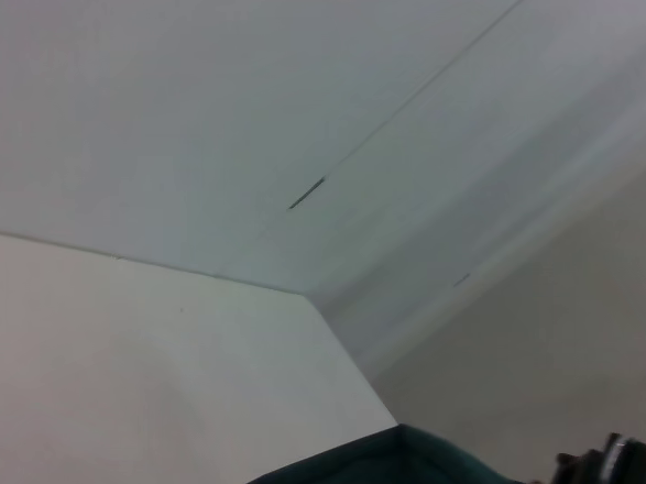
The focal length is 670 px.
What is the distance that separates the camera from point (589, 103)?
847 millimetres

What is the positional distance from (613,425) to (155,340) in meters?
1.249

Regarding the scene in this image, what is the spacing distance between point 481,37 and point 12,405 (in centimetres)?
43.5

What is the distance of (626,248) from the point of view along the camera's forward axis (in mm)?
1464

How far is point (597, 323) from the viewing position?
1.462 metres

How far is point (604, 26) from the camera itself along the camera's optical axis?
0.679 meters

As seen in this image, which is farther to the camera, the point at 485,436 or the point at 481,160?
the point at 485,436

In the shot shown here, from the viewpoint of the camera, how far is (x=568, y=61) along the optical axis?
698 mm

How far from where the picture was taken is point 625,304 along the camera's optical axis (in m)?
1.453

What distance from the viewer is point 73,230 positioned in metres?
0.447

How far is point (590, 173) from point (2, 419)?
1.066 m

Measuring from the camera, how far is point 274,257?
67.5 cm

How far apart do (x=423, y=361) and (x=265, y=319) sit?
92.8 cm

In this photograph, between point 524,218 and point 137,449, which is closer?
point 137,449

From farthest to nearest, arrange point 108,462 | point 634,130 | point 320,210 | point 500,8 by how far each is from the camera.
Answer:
point 634,130 > point 320,210 > point 500,8 > point 108,462

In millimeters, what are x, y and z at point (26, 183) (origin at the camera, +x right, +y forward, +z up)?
(-169, 385, 34)

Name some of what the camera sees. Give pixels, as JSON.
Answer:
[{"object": "bag", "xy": [397, 469]}]

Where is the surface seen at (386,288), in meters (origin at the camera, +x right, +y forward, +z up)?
(0.096, 1.003, -0.070)
